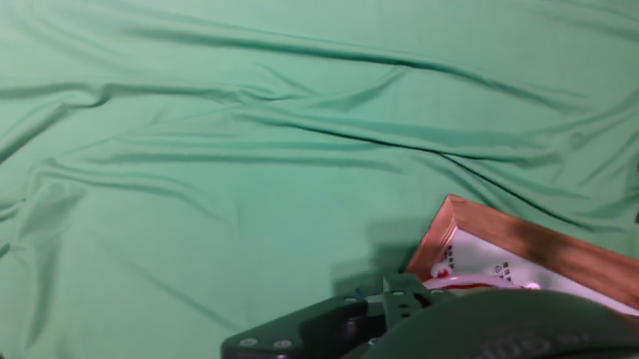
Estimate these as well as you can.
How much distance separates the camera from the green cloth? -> roughly 47.0 centimetres
